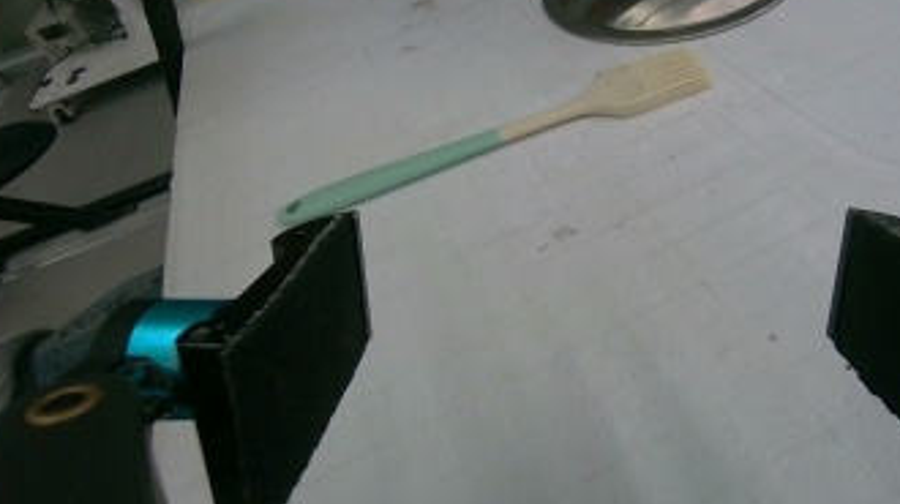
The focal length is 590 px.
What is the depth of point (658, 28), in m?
0.304
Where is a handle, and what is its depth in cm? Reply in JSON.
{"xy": [383, 178], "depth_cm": 26.7}
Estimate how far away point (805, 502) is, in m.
0.148
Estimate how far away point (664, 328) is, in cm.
19.0
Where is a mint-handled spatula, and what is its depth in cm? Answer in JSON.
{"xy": [636, 88], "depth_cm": 26.8}
